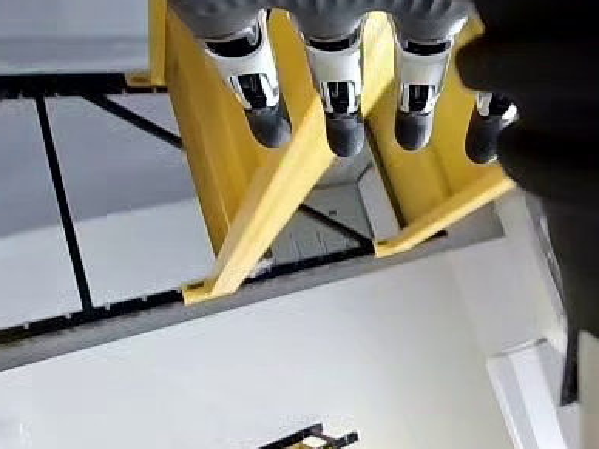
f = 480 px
**What distance separates the spot at pixel [315, 23] from the camera in m?**
About 0.11 metres.

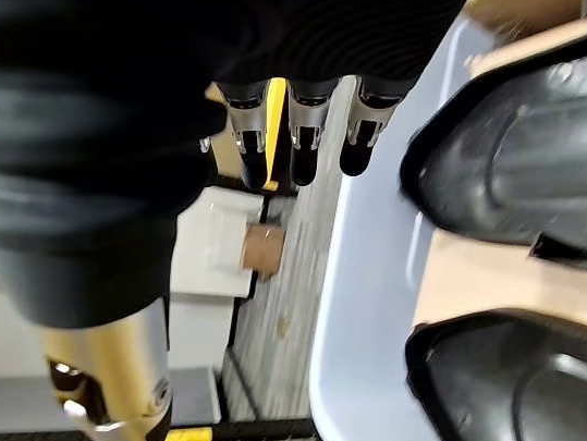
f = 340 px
**What distance separates the spot at pixel [408, 80] from the camera in m?**
About 0.10 metres.

